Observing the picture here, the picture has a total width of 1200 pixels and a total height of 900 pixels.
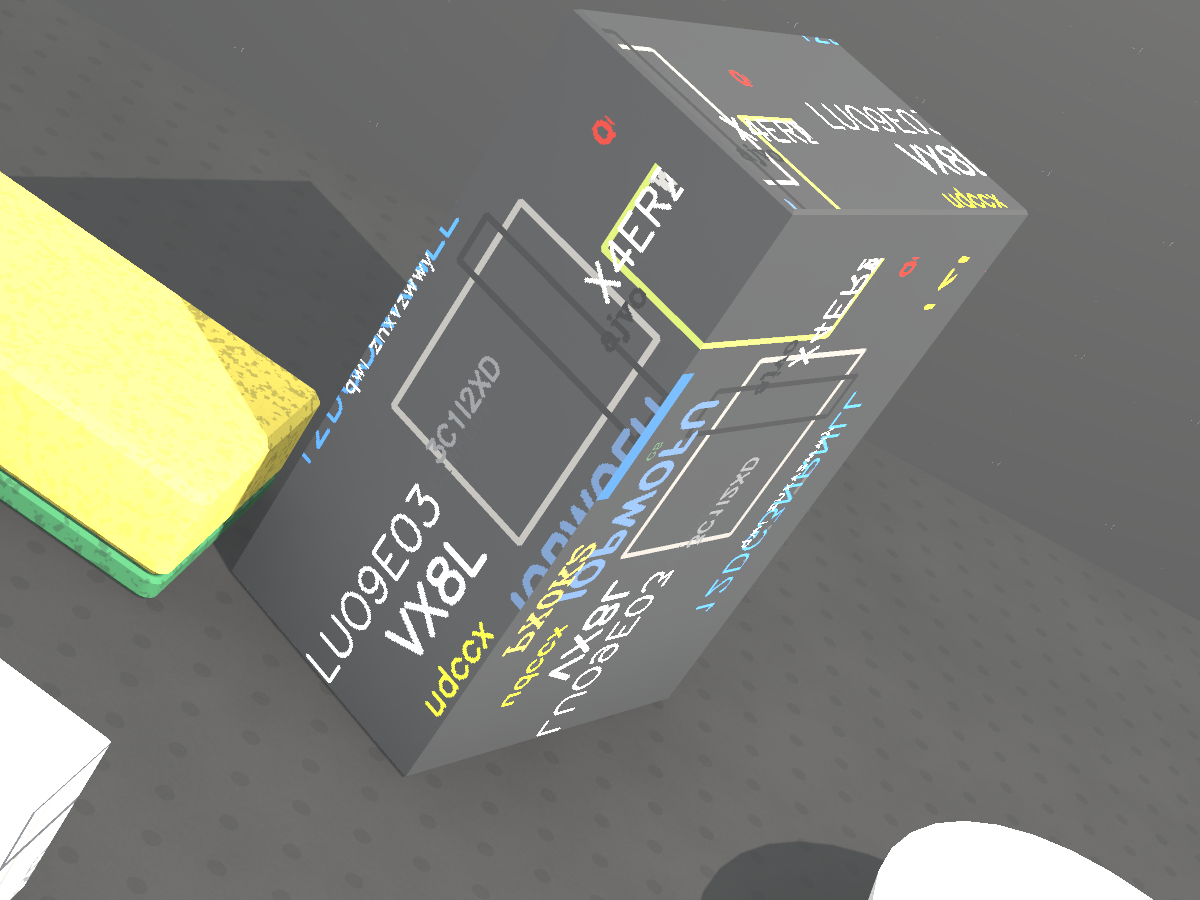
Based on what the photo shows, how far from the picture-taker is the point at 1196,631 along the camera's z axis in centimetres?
79.2

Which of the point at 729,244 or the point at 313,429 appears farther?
the point at 313,429

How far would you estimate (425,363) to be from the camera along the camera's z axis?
48.5 cm

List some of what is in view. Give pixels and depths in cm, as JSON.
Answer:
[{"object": "box", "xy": [617, 380], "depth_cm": 45.7}]

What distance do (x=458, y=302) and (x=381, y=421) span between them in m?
0.03

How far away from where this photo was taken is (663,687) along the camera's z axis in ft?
1.87

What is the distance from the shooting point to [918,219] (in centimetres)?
47.3

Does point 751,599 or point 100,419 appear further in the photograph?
point 751,599

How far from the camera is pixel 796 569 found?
671 mm

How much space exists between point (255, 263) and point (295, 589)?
15.6 centimetres

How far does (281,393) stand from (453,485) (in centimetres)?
6.9

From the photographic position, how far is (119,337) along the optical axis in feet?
1.69

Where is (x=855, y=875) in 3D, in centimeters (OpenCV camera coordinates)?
(6.1, 10.1, 56.2)

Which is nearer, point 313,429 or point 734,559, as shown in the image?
point 734,559

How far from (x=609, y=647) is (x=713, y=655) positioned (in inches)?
3.42

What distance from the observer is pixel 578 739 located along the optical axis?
1.786 ft

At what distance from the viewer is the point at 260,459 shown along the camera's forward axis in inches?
20.18

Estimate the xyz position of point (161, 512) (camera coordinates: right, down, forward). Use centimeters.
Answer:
(-9.1, 1.3, 48.8)
